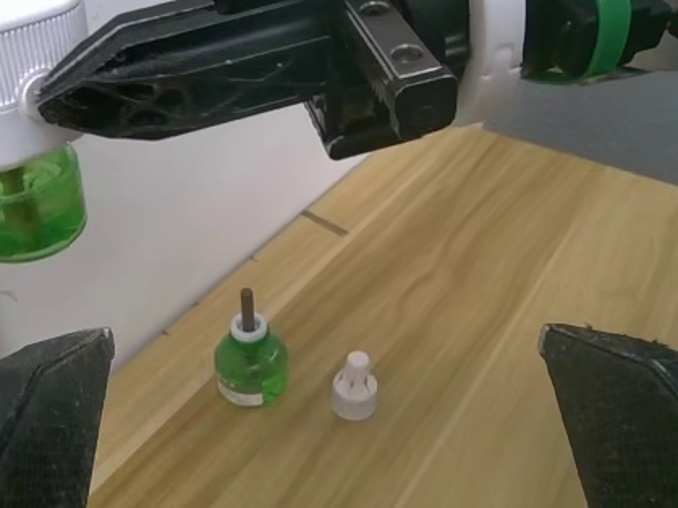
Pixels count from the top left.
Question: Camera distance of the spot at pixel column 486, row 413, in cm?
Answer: 38.4 cm

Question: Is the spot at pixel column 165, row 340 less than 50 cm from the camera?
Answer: Yep

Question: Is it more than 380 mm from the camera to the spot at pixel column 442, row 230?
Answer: Yep

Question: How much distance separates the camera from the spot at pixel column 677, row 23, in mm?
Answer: 165 mm

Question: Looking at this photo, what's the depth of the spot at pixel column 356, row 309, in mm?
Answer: 452 mm

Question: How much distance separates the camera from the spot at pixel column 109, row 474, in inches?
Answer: 13.4 in

